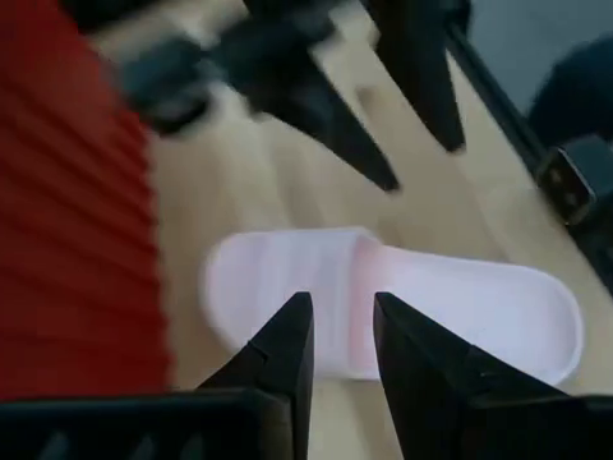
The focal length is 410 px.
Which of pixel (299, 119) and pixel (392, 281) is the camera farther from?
Pixel (392, 281).
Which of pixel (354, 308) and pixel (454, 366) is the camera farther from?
Pixel (354, 308).
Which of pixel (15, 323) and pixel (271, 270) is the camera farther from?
Pixel (271, 270).
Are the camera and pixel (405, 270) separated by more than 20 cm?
Yes.
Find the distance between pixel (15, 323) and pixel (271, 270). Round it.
18 cm.
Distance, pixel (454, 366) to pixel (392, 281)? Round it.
24 cm.
